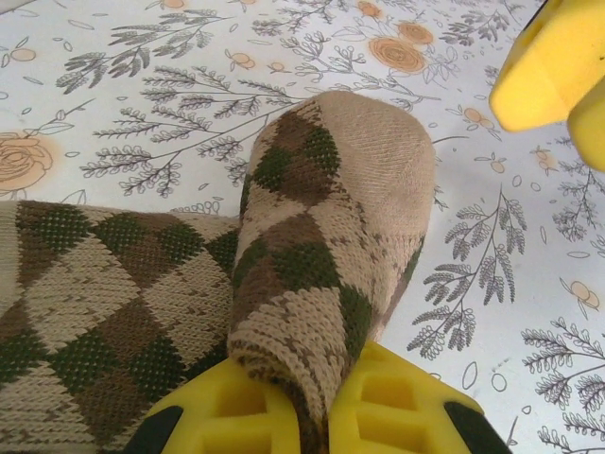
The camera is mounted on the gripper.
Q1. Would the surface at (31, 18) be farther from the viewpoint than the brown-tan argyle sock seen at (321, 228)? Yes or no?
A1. yes

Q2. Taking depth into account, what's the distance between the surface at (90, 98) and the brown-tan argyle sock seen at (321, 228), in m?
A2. around 0.134 m

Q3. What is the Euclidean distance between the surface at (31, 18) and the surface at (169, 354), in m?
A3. around 0.187 m

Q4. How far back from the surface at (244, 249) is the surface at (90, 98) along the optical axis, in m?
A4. around 0.067 m

